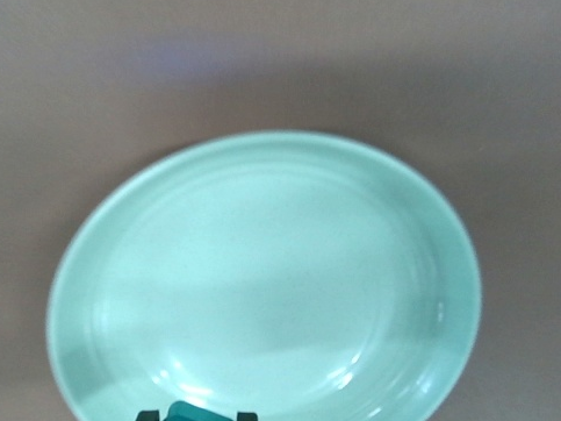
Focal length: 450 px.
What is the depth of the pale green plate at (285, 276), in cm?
20.0
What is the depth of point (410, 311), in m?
0.223
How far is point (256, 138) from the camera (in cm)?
16.4
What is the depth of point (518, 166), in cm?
20.0
